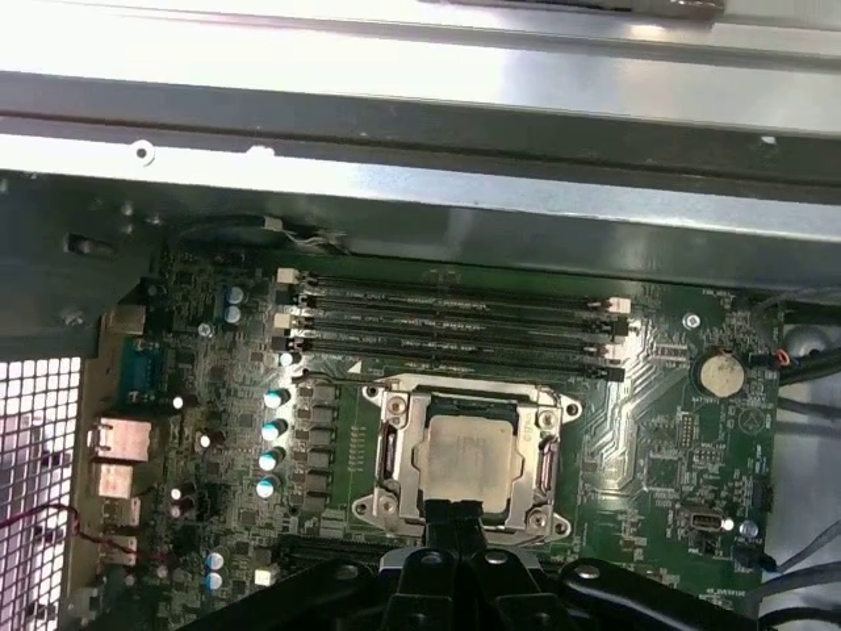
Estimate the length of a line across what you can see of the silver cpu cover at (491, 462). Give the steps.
Physical size ≈ 8.2 cm
Edge pixels: (377, 452), (557, 468)
Size in pixels = √((557 − 377)² + (468 − 452)²) = 181 px
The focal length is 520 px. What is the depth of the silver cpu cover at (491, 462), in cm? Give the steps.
Distance = focal length × physical size ÷ size in pixels = 520 × 8.2 ÷ 181 = 23.6 cm
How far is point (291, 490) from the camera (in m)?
0.246
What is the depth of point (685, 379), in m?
0.243
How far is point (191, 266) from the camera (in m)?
0.249
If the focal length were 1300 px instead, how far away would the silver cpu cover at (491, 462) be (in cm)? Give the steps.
Distance = focal length × physical size ÷ size in pixels = 1300 × 8.2 ÷ 181 = 58.9 cm
